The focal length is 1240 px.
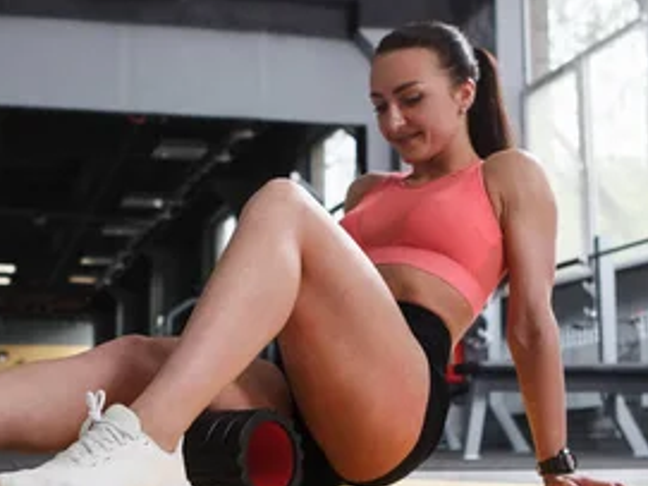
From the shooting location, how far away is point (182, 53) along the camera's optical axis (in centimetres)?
771

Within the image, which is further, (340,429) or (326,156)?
(326,156)

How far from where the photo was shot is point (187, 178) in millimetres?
11929

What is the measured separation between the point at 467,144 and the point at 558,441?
1.46ft

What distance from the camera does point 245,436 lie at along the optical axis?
4.90ft

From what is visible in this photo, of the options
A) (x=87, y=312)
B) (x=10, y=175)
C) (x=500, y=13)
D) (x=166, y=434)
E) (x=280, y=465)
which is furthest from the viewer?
(x=87, y=312)

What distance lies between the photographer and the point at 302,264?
4.90ft

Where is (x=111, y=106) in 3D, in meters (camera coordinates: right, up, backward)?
(-1.30, 0.84, -7.55)

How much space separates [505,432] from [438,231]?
215 inches

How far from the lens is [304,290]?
1511mm

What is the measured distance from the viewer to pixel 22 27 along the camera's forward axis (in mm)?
7436

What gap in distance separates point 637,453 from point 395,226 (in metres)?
3.98

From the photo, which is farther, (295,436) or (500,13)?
(500,13)

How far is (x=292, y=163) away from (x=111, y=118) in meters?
1.58

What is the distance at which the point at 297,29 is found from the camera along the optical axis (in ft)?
26.1

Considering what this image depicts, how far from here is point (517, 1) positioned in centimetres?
773

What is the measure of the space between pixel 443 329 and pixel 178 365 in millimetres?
468

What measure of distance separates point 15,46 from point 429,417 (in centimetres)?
624

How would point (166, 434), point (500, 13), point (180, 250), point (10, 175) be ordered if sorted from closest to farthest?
point (166, 434), point (500, 13), point (10, 175), point (180, 250)

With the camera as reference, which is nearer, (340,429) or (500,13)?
(340,429)

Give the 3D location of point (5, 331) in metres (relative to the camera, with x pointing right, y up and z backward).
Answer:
(-5.88, -1.63, -22.46)

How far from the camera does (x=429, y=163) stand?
1839 millimetres

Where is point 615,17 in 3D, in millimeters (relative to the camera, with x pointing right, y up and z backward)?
(1510, 1167, -6720)
